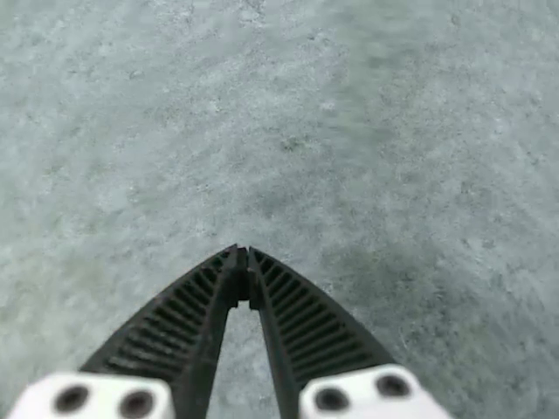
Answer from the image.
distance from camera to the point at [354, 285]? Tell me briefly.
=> Seen from the camera, the point at [354, 285] lies at a depth of 0.159 m.
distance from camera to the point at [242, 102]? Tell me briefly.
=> Seen from the camera, the point at [242, 102] lies at a depth of 0.183 m.
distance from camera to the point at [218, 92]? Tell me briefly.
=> Seen from the camera, the point at [218, 92] lies at a depth of 0.185 m.
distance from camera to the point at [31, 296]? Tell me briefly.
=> Seen from the camera, the point at [31, 296] lies at a depth of 0.169 m.
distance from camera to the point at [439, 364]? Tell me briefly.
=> Seen from the camera, the point at [439, 364] lies at a depth of 0.149 m.
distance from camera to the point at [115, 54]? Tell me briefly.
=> Seen from the camera, the point at [115, 54] lies at a depth of 0.193 m.
